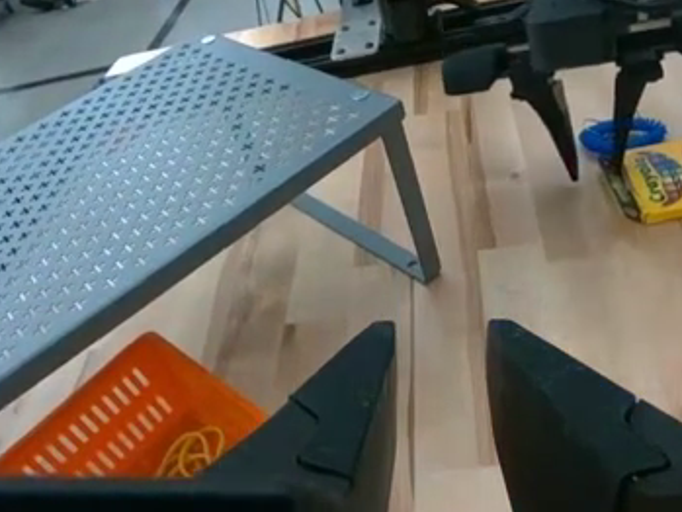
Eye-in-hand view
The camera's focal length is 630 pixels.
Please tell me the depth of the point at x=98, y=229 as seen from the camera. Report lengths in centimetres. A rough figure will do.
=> Roughly 30 centimetres from the viewpoint.
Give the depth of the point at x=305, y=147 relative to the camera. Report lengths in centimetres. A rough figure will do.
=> It's roughly 31 centimetres from the lens.
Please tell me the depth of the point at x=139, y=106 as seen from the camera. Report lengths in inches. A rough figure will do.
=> About 15 inches from the camera.
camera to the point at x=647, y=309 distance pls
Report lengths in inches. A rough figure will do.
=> Its depth is about 14 inches.
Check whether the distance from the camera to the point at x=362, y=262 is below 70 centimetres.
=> Yes.
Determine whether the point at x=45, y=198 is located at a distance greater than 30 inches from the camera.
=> No.
